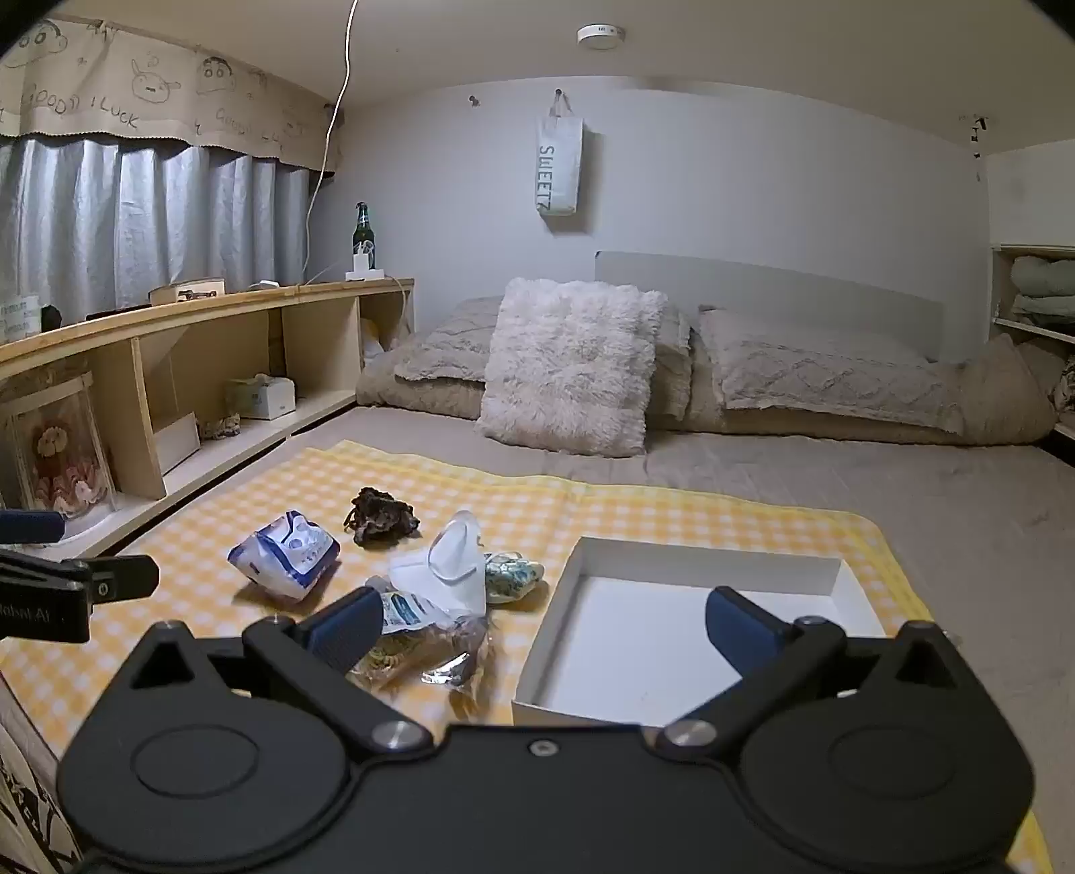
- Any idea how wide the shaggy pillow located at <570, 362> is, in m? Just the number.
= 0.34
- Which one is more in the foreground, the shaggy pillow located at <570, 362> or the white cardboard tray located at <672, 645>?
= white cardboard tray
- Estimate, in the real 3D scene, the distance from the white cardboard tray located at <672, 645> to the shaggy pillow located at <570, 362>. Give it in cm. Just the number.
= 64
